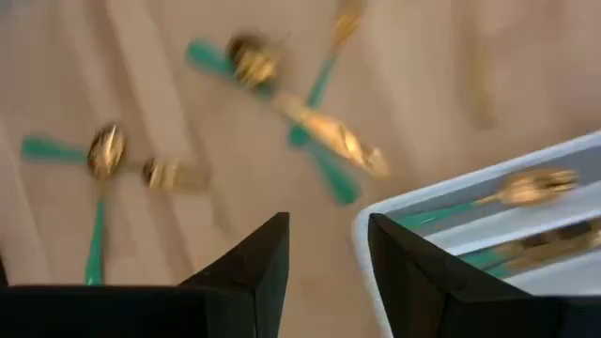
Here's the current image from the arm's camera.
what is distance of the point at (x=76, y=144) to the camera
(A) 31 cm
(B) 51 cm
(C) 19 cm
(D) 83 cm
(A)
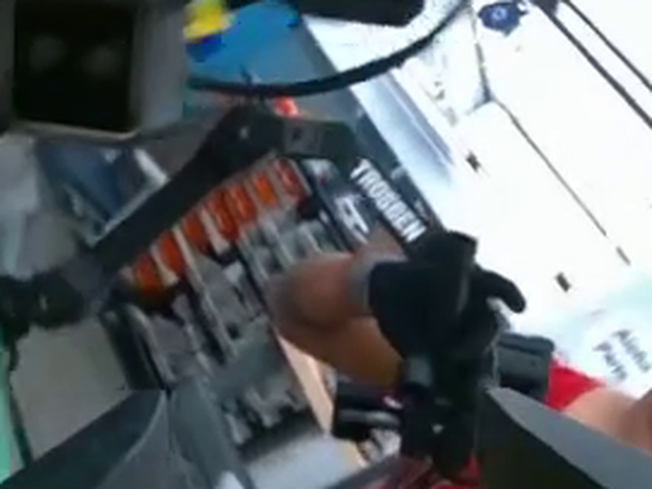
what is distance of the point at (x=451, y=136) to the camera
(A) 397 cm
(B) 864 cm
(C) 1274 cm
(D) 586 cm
(A)
